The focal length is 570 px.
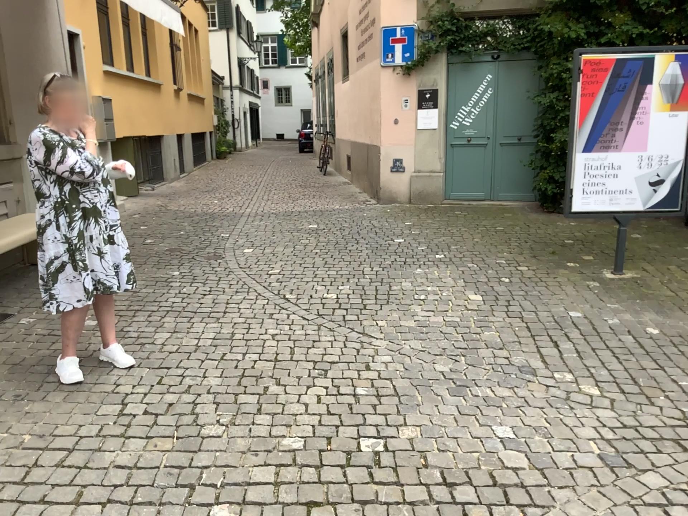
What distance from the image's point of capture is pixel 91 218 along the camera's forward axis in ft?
9.67

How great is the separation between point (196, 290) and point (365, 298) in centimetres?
141

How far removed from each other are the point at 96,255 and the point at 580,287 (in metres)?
3.83

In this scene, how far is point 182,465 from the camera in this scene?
7.76 feet

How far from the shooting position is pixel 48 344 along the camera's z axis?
3586 millimetres

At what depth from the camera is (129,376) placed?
3.17 metres

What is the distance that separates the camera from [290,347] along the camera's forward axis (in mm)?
3664

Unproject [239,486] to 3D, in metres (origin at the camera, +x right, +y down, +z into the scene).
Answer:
(-0.39, 0.90, 2.24)

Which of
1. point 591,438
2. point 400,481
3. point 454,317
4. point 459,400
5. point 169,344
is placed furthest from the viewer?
point 454,317

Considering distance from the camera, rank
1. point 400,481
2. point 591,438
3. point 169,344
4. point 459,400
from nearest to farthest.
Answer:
point 400,481 < point 591,438 < point 459,400 < point 169,344

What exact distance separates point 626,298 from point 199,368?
3457mm

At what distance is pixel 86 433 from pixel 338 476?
1178 millimetres

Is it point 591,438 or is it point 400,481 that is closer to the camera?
point 400,481

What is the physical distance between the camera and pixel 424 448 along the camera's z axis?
2545 millimetres

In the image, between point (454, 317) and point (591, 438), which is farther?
point (454, 317)

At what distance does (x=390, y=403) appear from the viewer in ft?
9.68

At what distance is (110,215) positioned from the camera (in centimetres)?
304

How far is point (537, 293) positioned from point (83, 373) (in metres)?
3.45

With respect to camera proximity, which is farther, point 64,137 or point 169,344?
point 169,344

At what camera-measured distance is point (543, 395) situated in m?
3.07

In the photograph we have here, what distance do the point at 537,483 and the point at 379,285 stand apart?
279cm

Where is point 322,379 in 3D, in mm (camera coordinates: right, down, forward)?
(-89, 680, 3213)

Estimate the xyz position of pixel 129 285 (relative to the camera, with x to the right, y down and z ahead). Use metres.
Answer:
(-1.17, 0.15, 3.18)
